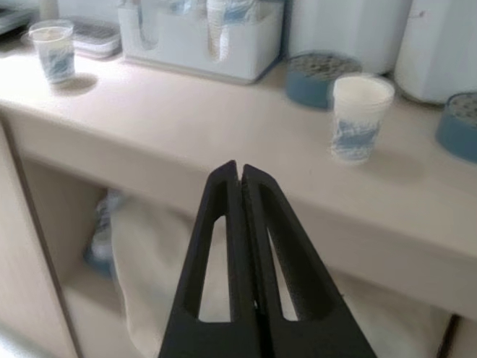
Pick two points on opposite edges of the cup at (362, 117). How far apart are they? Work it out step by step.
Real size: about 11.5 cm
Opposite edges: (361, 163), (364, 74)
Apparent size = sqrt((364 - 361)^2 + (163 - 74)^2) = 89 px
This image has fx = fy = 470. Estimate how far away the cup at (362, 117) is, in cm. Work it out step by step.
Depth = focal length * real size / apparent size = 470 * 11.5 / 89 = 60.7 cm
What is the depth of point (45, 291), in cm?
113.4
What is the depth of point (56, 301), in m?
1.137
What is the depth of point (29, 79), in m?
0.859
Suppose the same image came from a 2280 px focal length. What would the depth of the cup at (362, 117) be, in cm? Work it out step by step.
Depth = focal length * real size / apparent size = 2280 * 11.5 / 89 = 294.6 cm
